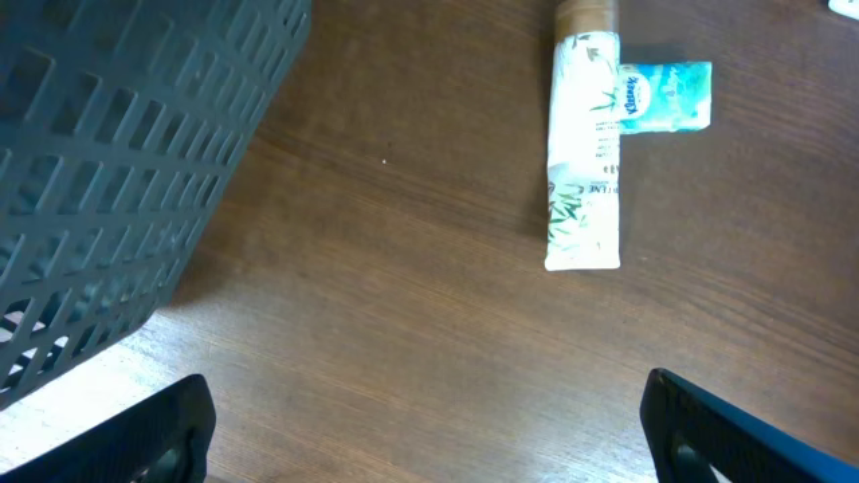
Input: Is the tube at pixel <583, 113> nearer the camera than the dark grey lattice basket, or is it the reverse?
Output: the dark grey lattice basket
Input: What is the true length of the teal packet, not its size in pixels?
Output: 0.073m
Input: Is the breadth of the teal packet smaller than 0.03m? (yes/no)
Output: no
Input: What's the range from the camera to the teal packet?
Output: 0.341m
